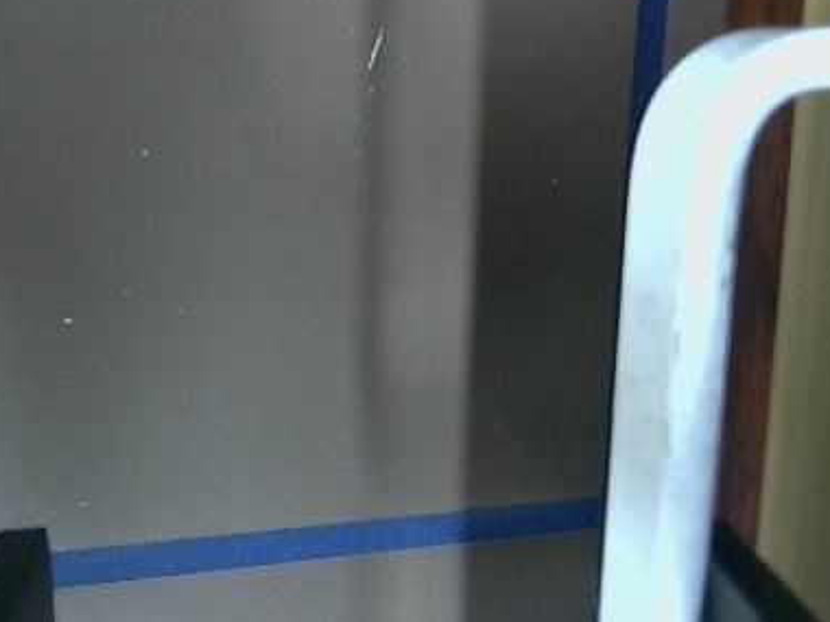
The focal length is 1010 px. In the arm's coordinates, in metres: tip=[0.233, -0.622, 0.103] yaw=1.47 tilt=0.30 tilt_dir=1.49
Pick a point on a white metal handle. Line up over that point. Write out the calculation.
White metal handle: pixel (669, 352)
Going straight down, the gripper lands at: (202, 366)
Error right in the image ~ 0.026 m
Error up in the image ~ 0.039 m
Image right, in the arm's axes = (cos(yaw), sin(yaw)) = (cos(1.47), sin(1.47)) = (0.101, 0.995)
Image up, in the arm's axes = (-sin(yaw), cos(yaw)) = (-0.995, 0.101)
Move = error right * image right + error up * image up = 0.026 * (0.101, 0.995) + 0.039 * (-0.995, 0.101) = (-0.036, 0.030) m
Target = tip + move = (0.233, -0.622) + (-0.036, 0.030) = (0.197, -0.592) m
Distance to move = sqrt((-0.036)**2 + 0.030**2) = 0.047 m
Already lined up (within 0.02 m)? 0.047 >= 0.02, so no
